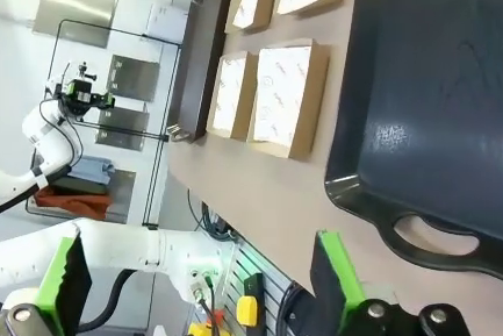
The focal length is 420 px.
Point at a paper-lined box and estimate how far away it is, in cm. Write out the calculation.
Pixel: (293, 69)
Edges: (280, 155), (295, 41)
Size in the image = sqrt((295 - 280)**2 + (155 - 41)**2) = 115 px
Actual size ~ 14.4 cm
Depth = focal length * actual size / size in the image = 420 * 14.4 / 115 = 52.6 cm
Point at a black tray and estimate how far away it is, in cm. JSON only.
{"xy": [447, 138], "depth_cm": 28.4}
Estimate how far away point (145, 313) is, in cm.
437.2
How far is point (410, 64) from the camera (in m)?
0.34
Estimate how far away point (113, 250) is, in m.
0.94
